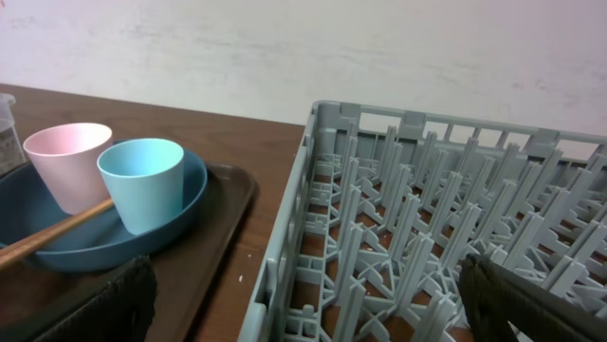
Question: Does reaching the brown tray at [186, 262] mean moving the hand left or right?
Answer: Left

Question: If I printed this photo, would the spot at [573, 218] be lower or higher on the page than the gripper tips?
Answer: Higher

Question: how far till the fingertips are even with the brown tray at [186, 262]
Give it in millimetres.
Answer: 165 mm

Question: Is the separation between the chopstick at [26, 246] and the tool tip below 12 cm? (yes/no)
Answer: No

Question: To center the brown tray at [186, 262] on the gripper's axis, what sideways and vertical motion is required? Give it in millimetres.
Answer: Left 114 mm, down 138 mm

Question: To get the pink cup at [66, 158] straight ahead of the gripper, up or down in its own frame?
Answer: Down

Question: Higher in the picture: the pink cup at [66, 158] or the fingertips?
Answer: The pink cup at [66, 158]

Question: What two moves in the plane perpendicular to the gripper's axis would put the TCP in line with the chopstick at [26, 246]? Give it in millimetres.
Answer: Left 207 mm, down 76 mm

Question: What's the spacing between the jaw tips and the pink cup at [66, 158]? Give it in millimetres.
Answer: 295 mm

